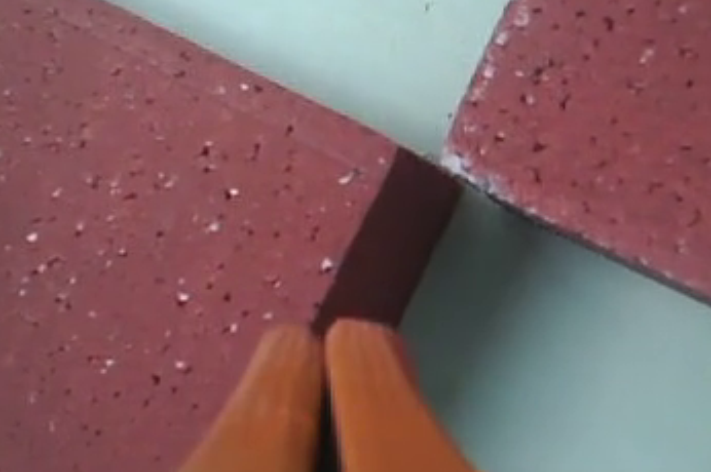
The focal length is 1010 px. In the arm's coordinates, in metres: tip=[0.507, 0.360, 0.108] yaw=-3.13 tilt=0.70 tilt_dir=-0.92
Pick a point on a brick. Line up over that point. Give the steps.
Brick: at (15, 220)
Spot straight below the gripper: (562, 366)
Gap right in the picture ≈ -0.114 m
Gap up in the picture ≈ 0.031 m
Picture right, in the arm's axes = (cos(yaw), sin(yaw)) = (cos(-3.13), sin(-3.13)) = (-1.000, -0.012)
Picture up, in the arm's axes = (-sin(yaw), cos(yaw)) = (0.012, -1.000)
Move = gap right × picture right + gap up × picture up = -0.114 × (-1.000, -0.012) + 0.031 × (0.012, -1.000) = (0.114, -0.030) m
Target = tip + move = (0.507, 0.360) + (0.114, -0.030) = (0.621, 0.330) m
Length of the move = √(0.114² + (-0.030)²) = 0.118 m
Lined up already (within 0.02 m)? 0.118 ≥ 0.02, so no
